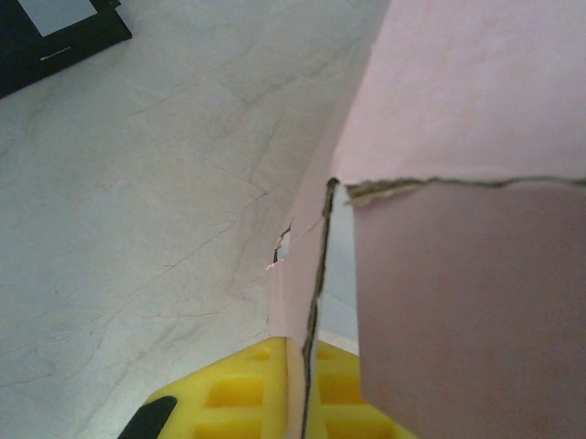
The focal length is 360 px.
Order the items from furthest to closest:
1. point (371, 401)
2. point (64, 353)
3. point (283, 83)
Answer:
point (283, 83) → point (64, 353) → point (371, 401)

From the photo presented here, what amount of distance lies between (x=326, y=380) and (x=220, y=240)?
0.770 ft

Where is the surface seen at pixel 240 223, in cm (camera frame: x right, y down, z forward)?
(-4.0, 0.2, 30.1)

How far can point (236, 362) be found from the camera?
0.075m

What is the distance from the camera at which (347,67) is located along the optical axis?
0.338 m

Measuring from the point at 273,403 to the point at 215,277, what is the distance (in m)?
0.238

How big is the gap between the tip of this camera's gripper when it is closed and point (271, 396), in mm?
29

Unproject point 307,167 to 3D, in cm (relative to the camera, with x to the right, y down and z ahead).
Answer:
(1.7, -4.7, 31.9)

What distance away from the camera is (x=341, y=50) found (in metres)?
0.339

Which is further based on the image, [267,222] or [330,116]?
[330,116]

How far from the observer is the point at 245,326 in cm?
29.3

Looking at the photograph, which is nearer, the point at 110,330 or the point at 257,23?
the point at 110,330

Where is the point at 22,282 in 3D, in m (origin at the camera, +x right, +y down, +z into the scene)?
(-0.196, 0.045, 0.263)

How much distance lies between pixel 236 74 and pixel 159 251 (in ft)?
0.545

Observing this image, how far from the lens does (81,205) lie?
0.909 feet

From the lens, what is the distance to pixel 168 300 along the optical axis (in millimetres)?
283

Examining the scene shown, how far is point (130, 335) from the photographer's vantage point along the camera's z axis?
0.899ft

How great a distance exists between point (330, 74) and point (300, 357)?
30.8 cm

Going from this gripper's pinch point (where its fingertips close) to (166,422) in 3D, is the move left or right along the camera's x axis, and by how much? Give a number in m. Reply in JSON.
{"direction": "left", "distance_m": 0.020}

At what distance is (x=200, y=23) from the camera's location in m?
0.313

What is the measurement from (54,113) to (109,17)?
0.086 m

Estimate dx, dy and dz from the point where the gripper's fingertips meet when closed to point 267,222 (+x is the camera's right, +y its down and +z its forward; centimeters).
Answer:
(-1.8, -3.3, 21.3)

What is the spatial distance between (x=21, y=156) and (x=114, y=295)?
128 millimetres

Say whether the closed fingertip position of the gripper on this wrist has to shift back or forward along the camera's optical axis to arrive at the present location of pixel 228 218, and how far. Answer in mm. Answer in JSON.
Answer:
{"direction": "forward", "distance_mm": 207}

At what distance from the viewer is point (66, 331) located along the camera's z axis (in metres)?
0.265

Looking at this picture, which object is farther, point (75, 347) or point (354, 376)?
point (75, 347)

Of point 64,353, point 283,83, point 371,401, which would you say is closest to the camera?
point 371,401
